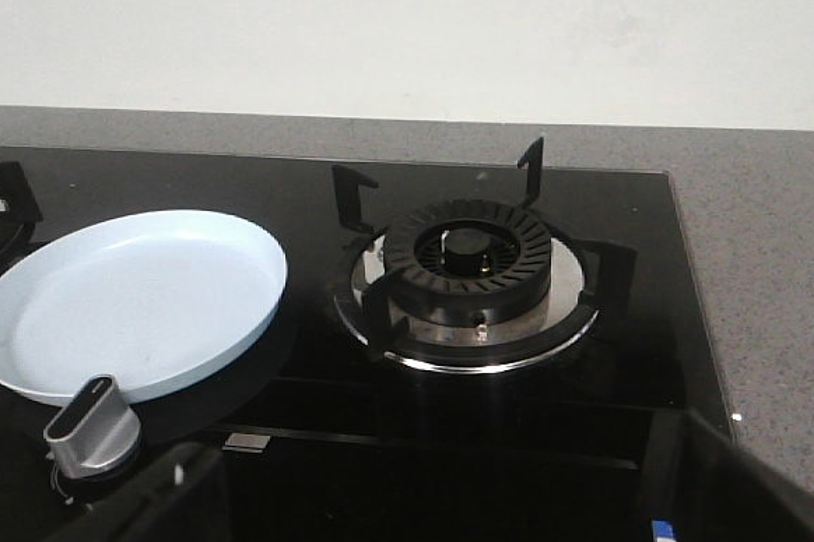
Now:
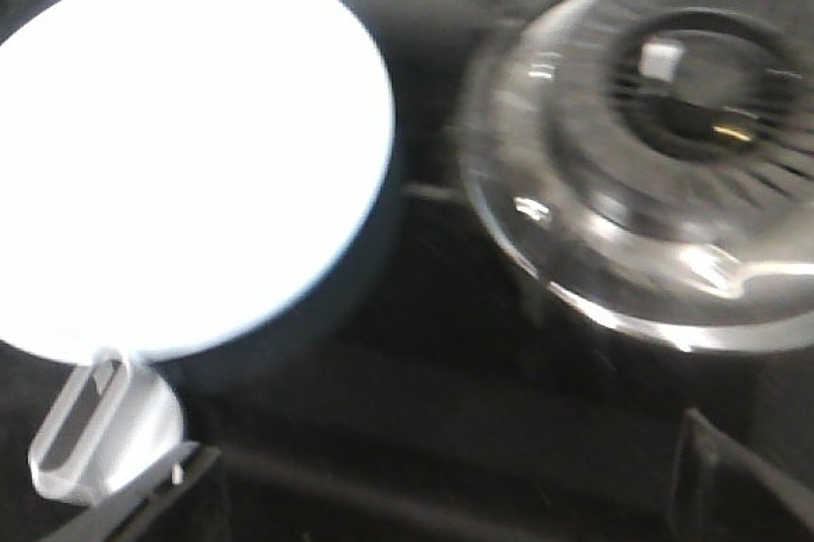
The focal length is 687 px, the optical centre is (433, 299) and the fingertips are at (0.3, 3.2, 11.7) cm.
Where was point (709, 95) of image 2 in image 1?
[470, 250]
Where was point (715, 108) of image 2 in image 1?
[474, 254]
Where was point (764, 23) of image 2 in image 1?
[497, 222]
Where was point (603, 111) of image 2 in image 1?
[414, 259]
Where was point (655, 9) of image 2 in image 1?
[436, 220]
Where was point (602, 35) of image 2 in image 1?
[409, 230]
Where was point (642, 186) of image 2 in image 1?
[436, 289]
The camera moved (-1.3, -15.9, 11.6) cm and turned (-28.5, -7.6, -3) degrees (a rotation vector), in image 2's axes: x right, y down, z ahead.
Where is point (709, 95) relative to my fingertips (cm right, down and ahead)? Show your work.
In image 1: (470, 250)
Lens distortion: small
Corrected for the turn = (470, 250) rotated by (28.5, 7.6, 3) degrees = (594, -140)
Disparity in y = -140 − 95 = -235 px
Pixels from centre = -140 − 299 = -439 px
Depth = (focal length × move down − pixels from centre × move ahead) / disparity = (687 × (-15.9) − (-439) × 11.6) / (-235) = (-10923.3 − (-5092.4)) / (-235) = -5830.9 / (-235) = 24.8 cm
Right of the camera = (x − centre x) × depth / focal length = (709 − 433) × 24.8 / 687 = 10.0 cm
Down from the camera = (y − centre y) × depth / focal length = (95 − 299) × 24.8 / 687 = -7.4 cm
From the fingertips = (right, down, depth) − fingertips = (10.0, -7.4, 24.8) − (0.3, 3.2, 11.7) = (9.7, -10.6, 13.1) cm
Between the fingers? no
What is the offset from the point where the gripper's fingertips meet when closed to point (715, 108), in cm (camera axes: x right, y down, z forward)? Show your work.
In image 1: (474, 254)
Lens distortion: small
Corrected for the turn = (474, 254) rotated by (28.5, 7.6, 3) degrees = (598, -134)
Disparity in y = -134 − 108 = -242 px
Pixels from centre = -134 − 299 = -433 px
Depth = (focal length × move down − pixels from centre × move ahead) / disparity = (687 × (-15.9) − (-433) × 11.6) / (-242) = (-10923.3 − (-5022.8)) / (-242) = -5900.5 / (-242) = 24.4 cm
Right of the camera = (x − centre x) × depth / focal length = (715 − 433) × 24.4 / 687 = 10.0 cm
Down from the camera = (y − centre y) × depth / focal length = (108 − 299) × 24.4 / 687 = -6.8 cm
From the fingertips = (right, down, depth) − fingertips = (10.0, -6.8, 24.4) − (0.3, 3.2, 11.7) = (9.7, -10.0, 12.7) cm
Between the fingers? no
